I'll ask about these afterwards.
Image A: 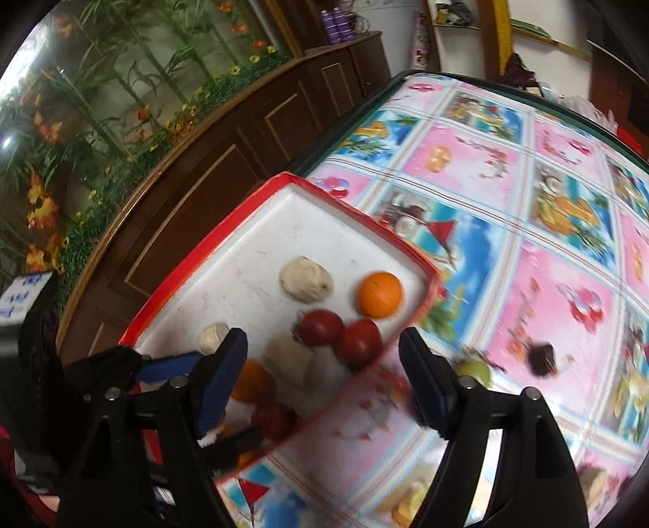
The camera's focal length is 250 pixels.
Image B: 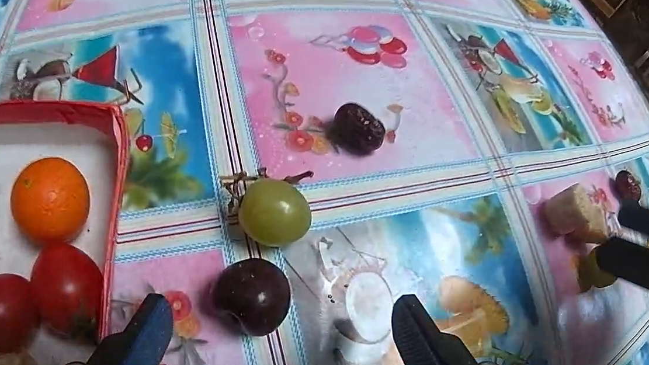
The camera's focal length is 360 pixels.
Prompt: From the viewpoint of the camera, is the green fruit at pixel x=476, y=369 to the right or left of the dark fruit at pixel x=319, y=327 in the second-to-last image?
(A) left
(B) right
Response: B

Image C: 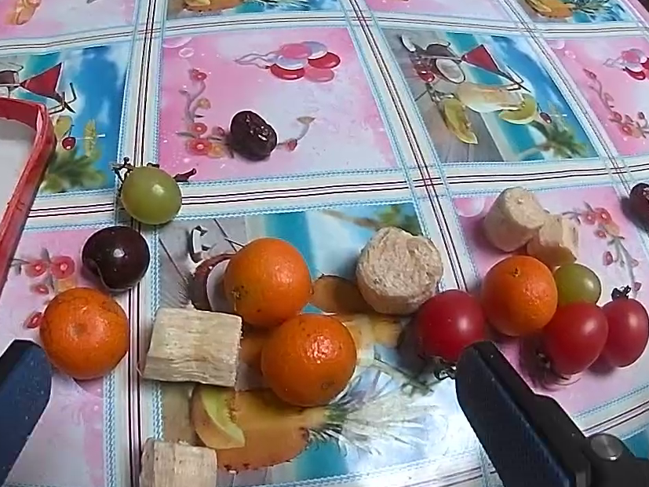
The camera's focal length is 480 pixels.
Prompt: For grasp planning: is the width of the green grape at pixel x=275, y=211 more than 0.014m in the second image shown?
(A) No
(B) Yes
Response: B

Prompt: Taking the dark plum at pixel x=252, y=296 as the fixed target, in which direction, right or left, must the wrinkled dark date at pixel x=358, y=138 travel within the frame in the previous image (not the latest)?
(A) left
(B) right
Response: A

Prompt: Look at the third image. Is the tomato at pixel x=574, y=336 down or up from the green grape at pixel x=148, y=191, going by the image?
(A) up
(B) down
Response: B

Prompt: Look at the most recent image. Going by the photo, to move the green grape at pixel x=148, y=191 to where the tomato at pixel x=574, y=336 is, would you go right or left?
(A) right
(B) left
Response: A

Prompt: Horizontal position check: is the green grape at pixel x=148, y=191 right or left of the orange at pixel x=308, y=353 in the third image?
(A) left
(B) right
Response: A

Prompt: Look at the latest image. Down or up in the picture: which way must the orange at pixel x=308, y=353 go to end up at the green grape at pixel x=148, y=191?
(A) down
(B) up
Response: B

